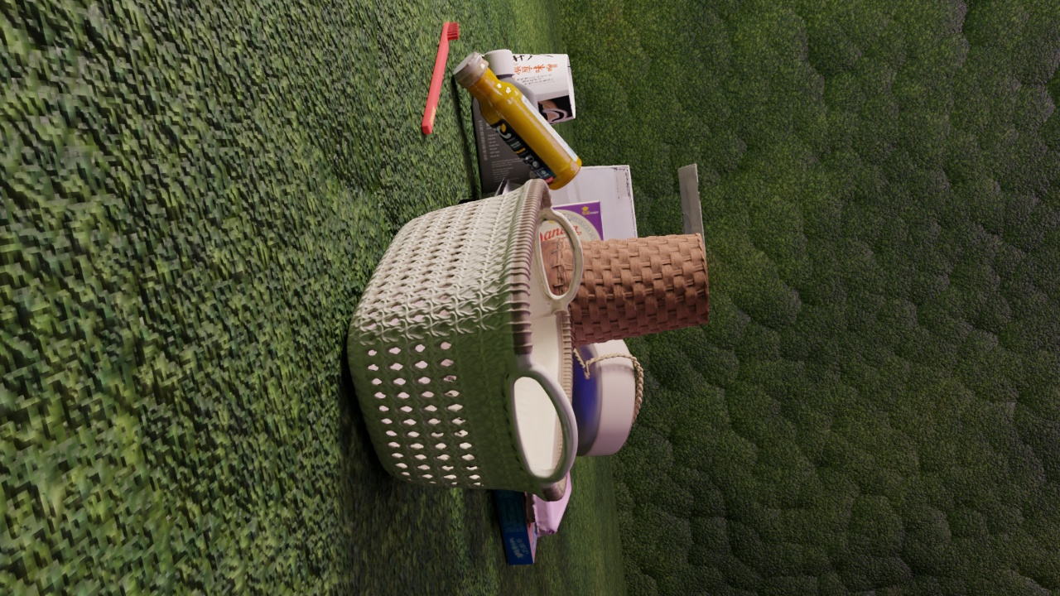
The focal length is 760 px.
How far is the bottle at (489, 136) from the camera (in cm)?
97.7
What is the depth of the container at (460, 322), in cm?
56.3
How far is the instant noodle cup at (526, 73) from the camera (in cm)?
105.0
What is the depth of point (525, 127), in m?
0.878
